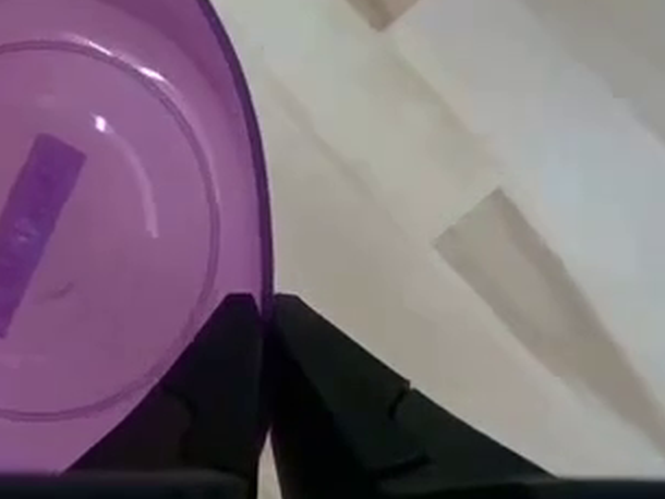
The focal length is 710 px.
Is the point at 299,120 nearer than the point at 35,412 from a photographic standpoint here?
No

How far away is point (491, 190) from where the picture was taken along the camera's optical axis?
26.3cm

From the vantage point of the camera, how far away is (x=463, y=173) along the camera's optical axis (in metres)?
0.264

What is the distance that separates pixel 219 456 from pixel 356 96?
0.220 meters

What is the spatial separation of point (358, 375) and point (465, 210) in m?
0.190

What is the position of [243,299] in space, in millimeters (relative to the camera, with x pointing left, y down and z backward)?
(13, 7, -103)

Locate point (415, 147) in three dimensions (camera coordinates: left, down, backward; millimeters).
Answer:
(-29, -37, -265)

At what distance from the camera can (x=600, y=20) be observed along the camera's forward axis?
26.6 centimetres

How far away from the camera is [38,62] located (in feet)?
0.463

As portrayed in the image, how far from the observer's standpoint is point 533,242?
26.2 centimetres

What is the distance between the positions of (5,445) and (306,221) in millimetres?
150

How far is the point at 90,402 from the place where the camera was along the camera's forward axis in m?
0.140

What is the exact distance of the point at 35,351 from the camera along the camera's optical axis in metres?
0.140

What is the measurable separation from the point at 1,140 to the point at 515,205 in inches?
7.14

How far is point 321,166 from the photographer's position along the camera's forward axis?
0.874ft

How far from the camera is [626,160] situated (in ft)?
0.861

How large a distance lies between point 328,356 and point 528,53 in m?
0.211

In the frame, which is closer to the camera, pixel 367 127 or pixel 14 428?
pixel 14 428

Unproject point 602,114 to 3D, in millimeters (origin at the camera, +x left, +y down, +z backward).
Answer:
(-92, -47, -264)

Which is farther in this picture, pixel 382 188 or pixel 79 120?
pixel 382 188

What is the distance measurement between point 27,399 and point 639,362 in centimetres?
20.2
